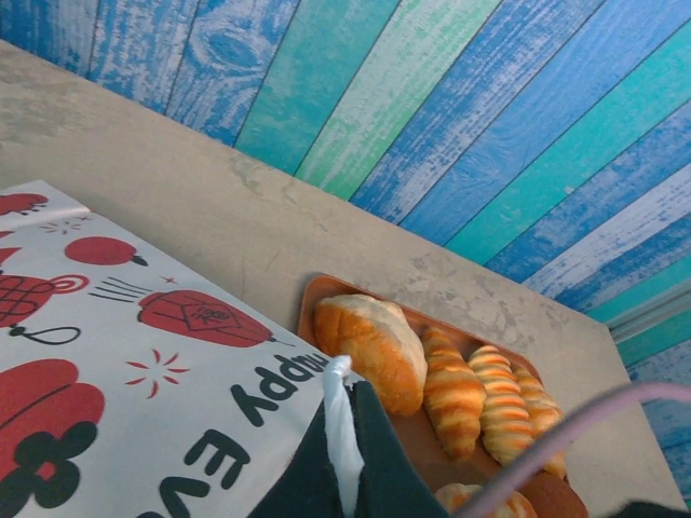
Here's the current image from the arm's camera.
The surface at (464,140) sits 58 cm from the camera.
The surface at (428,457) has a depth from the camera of 44 cm.
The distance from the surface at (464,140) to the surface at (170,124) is 39 cm.
